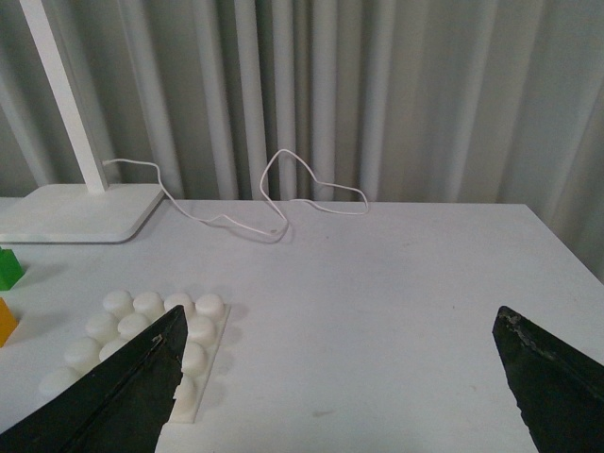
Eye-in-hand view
In the eye-in-hand camera, how far vertically is the yellow block from the gripper's approach line?
Shift 184mm down to line up.
How much more forward travel do the fingers need to be level with the yellow block?
Roughly 190mm ahead of the tips.
Sideways move to line up with the yellow block, please.
293mm left, more or less.
